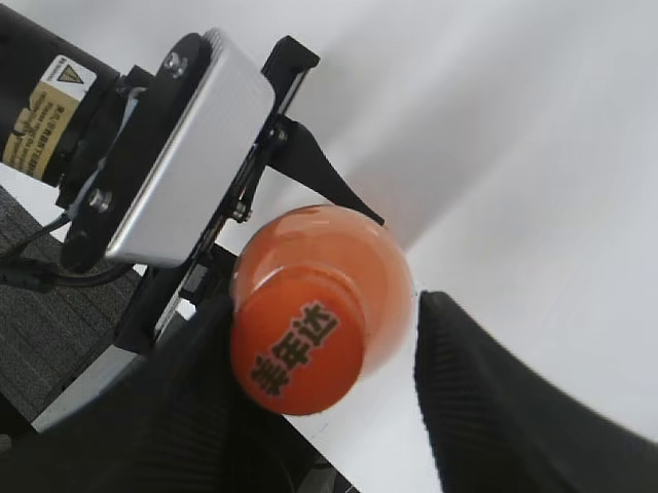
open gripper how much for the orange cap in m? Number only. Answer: 0.029
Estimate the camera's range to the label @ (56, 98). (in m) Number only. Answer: 0.189
